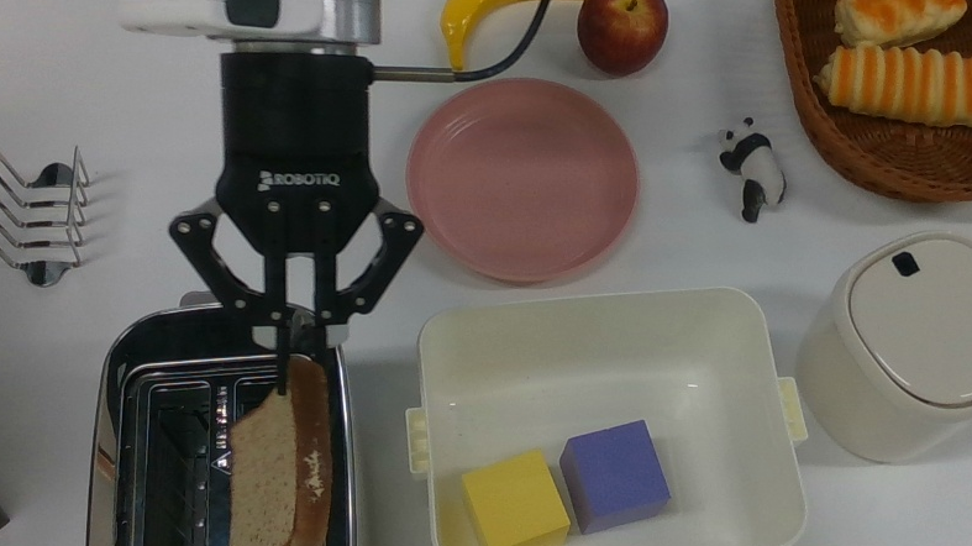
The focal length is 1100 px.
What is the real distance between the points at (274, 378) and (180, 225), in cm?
9.3
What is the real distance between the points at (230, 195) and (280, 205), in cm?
2.7
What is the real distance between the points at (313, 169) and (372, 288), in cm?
6.8
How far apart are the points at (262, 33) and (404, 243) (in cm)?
12.7
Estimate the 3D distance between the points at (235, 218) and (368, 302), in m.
0.081
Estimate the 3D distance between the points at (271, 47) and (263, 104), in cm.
2.8
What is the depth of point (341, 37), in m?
0.548
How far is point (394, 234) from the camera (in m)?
0.575
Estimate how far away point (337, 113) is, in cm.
54.1
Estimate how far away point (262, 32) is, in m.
0.536
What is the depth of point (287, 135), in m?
0.534
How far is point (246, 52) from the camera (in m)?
0.550
